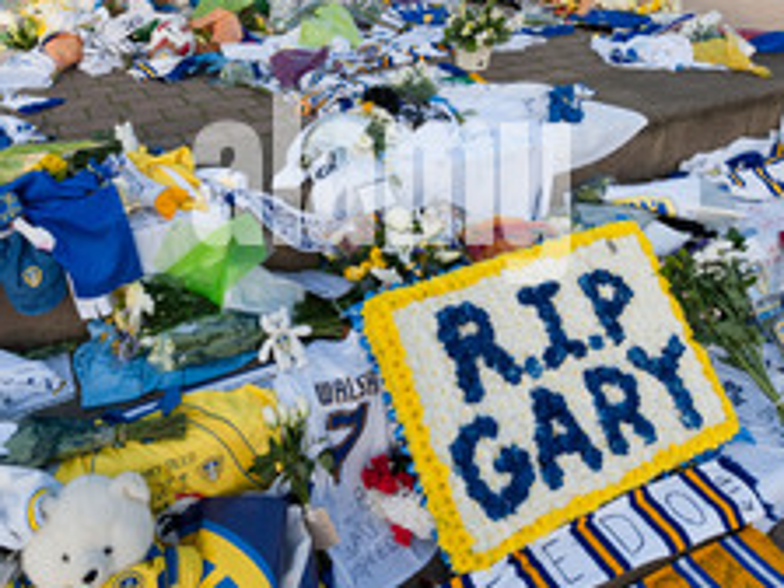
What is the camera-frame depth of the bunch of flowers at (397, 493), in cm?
241.4
